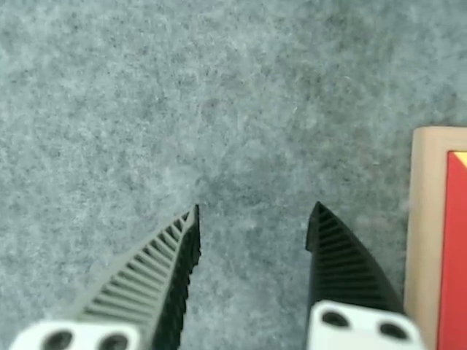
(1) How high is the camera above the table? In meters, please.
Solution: 0.141
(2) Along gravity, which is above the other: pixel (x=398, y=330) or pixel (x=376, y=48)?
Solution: pixel (x=398, y=330)
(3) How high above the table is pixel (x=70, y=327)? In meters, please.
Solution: 0.070
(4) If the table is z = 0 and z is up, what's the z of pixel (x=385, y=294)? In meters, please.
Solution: 0.063
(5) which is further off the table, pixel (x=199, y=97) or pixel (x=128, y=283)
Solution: pixel (x=128, y=283)
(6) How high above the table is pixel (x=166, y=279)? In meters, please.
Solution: 0.053
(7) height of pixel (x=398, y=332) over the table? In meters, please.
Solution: 0.073
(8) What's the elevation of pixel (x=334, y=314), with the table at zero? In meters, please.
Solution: 0.069
